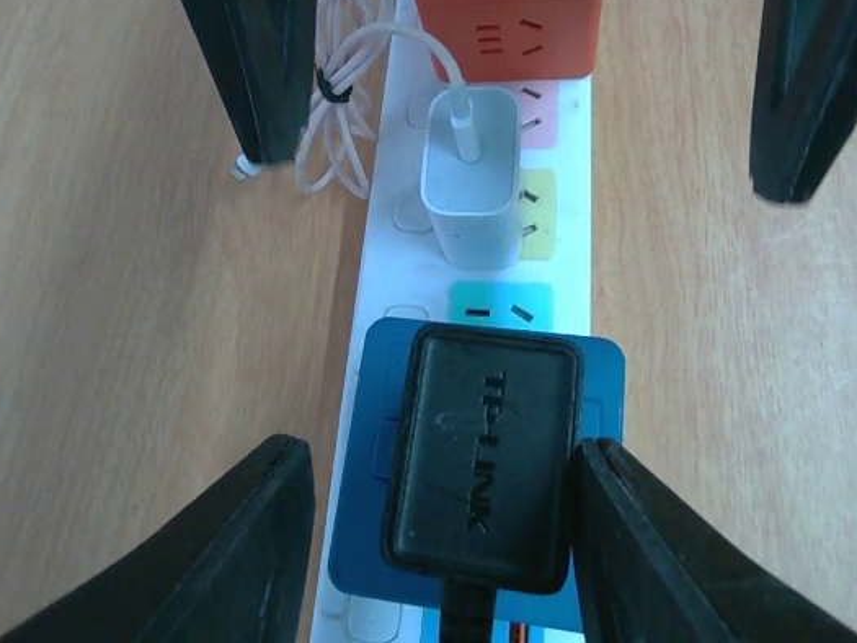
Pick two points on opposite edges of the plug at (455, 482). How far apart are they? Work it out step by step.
Physical size ≈ 2.4 cm
Opposite edges: (392, 478), (563, 490)
Apparent size = √((563 - 392)² + (490 - 478)²) = 171 px
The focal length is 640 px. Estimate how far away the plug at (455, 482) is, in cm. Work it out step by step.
Depth = focal length × physical size / apparent size = 640 × 2.4 / 171 = 9.0 cm
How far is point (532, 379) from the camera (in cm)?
9.3
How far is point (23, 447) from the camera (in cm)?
24.7
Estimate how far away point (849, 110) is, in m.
0.088
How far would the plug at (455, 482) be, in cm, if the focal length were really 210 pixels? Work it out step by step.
Depth = focal length × physical size / apparent size = 210 × 2.4 / 171 = 2.9 cm
